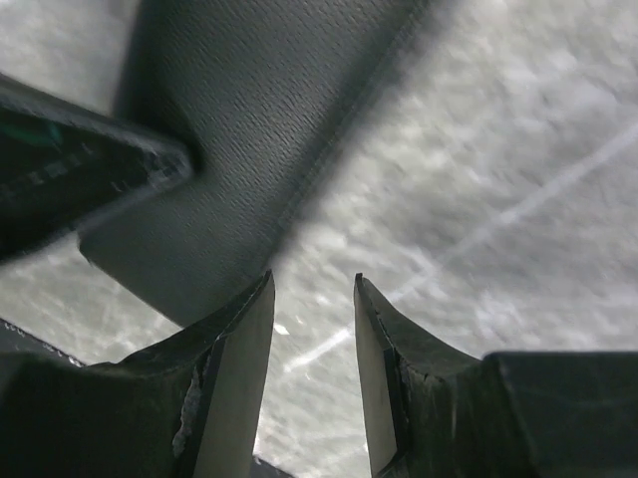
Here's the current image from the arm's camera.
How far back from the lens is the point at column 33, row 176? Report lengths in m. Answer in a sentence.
The depth at the point at column 33, row 176 is 0.136 m.

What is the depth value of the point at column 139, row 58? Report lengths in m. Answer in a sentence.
The camera is separated from the point at column 139, row 58 by 0.178 m.

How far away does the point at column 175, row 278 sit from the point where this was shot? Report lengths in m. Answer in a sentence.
The depth of the point at column 175, row 278 is 0.224 m.

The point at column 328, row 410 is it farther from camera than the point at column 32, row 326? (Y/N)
N

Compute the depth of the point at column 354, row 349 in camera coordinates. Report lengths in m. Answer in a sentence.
The distance between the lens and the point at column 354, row 349 is 0.231 m.

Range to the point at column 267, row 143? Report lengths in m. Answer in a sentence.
The point at column 267, row 143 is at a depth of 0.178 m.

